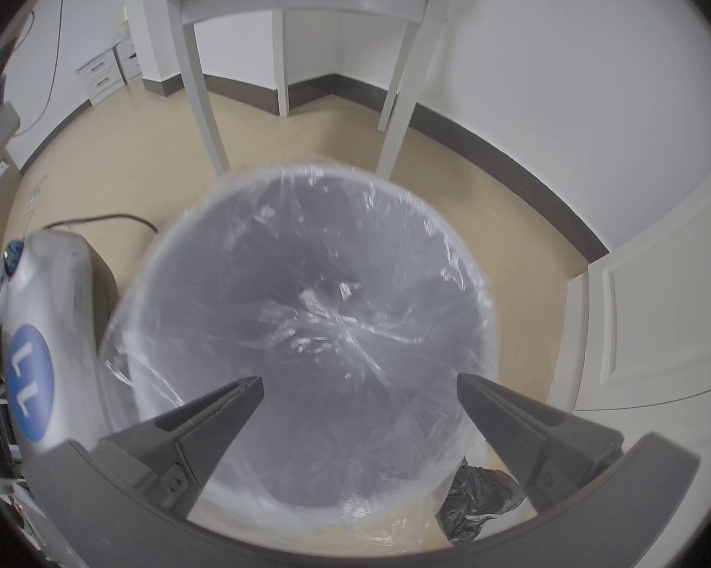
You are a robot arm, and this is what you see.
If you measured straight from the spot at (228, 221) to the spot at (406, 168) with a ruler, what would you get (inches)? 20.9 inches.
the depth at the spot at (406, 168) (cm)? 52.8 centimeters.
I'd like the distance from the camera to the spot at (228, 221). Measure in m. 0.139 meters.
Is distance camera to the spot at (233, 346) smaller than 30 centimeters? Yes.
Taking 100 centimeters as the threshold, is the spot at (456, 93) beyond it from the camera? No.
